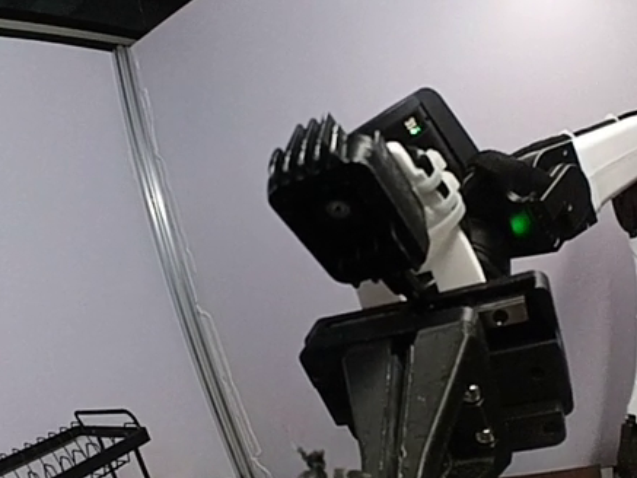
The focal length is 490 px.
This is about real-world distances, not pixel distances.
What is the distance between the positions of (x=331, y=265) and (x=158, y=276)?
2.714 feet

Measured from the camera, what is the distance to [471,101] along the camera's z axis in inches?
24.93

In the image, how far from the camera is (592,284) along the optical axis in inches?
22.33

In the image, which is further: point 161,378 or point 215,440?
point 215,440

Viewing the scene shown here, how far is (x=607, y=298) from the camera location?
0.56m

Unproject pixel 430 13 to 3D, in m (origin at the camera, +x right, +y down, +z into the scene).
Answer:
(0.160, -0.323, 0.640)

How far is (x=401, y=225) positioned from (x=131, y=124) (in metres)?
0.92

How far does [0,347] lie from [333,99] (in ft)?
2.08

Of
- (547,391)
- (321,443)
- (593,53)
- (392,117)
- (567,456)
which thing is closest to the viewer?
(547,391)

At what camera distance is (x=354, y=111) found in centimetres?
72.0

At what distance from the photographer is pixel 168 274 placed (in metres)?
0.95

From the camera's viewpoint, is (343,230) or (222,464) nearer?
(343,230)

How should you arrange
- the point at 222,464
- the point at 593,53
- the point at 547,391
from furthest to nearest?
the point at 222,464
the point at 593,53
the point at 547,391

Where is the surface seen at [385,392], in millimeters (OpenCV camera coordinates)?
(22, 51, 156)

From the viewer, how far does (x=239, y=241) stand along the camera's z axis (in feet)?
2.86

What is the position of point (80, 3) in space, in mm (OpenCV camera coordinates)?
(-1526, -1502, 2645)

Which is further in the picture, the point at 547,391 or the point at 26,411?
the point at 26,411

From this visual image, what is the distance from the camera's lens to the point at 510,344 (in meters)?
0.17

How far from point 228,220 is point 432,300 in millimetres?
732

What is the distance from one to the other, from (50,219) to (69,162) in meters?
0.12

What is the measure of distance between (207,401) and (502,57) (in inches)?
32.21

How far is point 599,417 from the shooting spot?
575mm

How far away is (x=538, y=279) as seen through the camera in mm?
160
